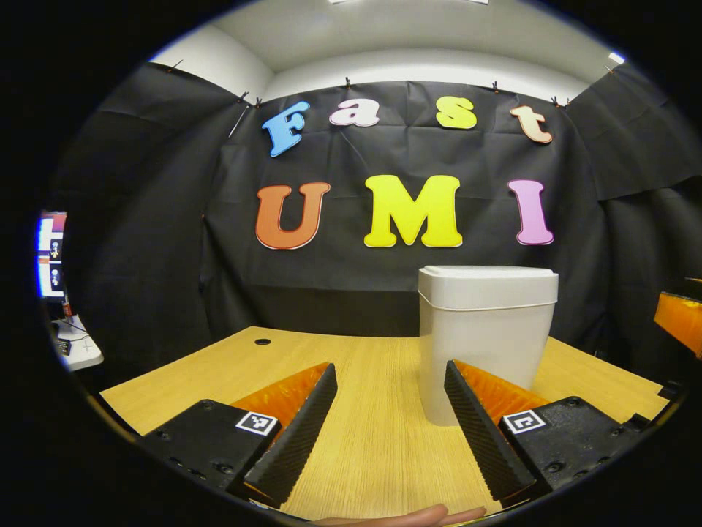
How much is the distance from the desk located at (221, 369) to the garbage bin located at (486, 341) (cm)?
55.0 cm
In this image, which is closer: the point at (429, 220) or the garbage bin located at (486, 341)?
The garbage bin located at (486, 341)
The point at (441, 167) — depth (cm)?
81.5 cm
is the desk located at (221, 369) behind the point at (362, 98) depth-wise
No
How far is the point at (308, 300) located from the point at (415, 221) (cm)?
50.8 cm
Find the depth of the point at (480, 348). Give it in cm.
23.7 cm
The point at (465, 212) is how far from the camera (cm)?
77.2 cm
